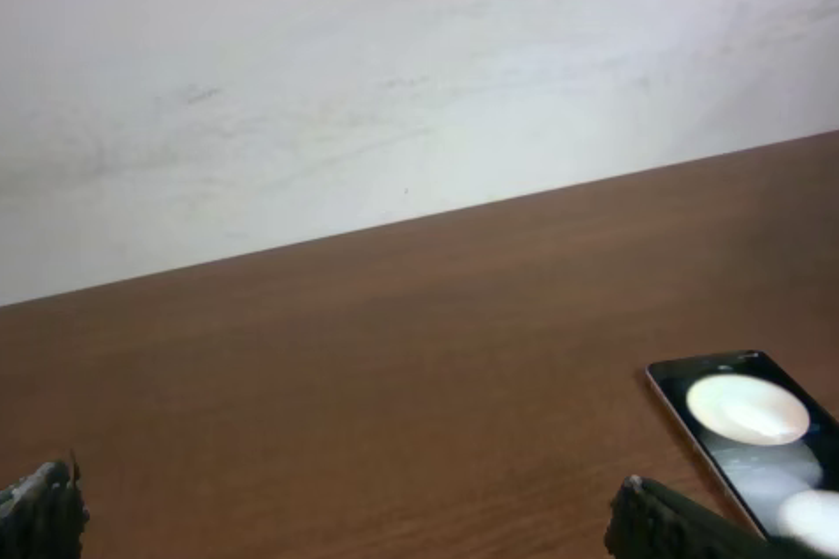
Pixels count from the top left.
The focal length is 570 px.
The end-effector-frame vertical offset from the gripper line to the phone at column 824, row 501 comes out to 12.4 centimeters down.
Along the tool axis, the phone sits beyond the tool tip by 12.1 centimeters.
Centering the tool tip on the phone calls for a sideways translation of 21.3 centimeters to the right.
